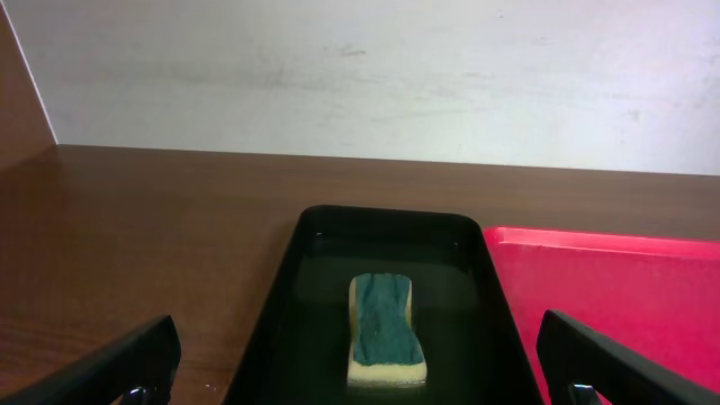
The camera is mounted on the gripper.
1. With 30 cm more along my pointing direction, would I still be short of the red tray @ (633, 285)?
No
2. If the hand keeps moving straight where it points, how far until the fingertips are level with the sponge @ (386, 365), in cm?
The sponge @ (386, 365): 10.8 cm.
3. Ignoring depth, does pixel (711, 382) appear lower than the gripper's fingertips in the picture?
Yes.
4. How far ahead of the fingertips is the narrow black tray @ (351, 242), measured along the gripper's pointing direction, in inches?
The narrow black tray @ (351, 242): 11.0 in.
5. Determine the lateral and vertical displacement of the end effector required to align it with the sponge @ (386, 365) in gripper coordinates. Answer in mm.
Move the gripper 18 mm right and 141 mm down.
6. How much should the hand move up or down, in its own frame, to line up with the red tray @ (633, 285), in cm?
Go 16.3 cm down.
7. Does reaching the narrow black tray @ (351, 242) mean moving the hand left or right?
Left for the narrow black tray @ (351, 242).
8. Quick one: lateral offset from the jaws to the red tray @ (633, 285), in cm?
From here, 27.7 cm right.
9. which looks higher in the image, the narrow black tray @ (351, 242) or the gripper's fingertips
In the image, the narrow black tray @ (351, 242) appears higher than the gripper's fingertips.
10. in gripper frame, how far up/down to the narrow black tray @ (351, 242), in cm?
Shift 14.7 cm down.
